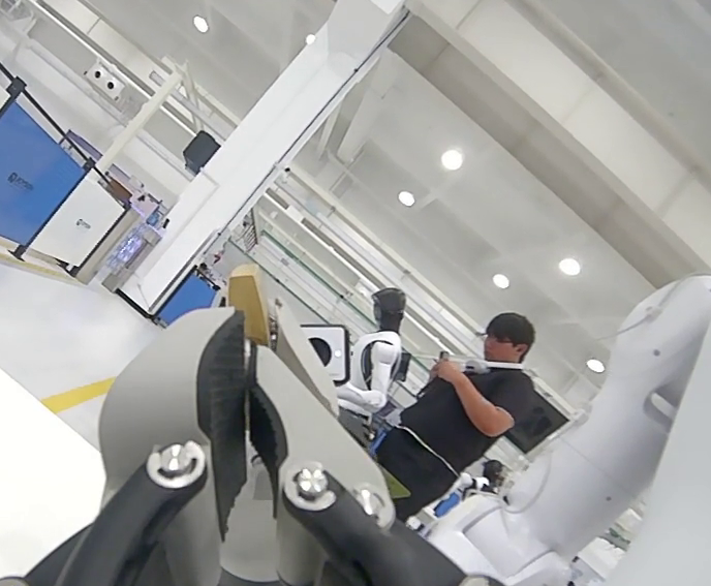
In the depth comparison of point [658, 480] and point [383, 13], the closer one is point [658, 480].
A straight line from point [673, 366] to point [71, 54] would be 24 ft long.
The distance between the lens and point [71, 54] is 19 ft.
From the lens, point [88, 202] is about 15 ft away.
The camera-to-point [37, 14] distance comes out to 19 ft.
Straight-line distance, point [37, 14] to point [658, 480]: 25 ft.
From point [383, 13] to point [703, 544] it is 14 ft.
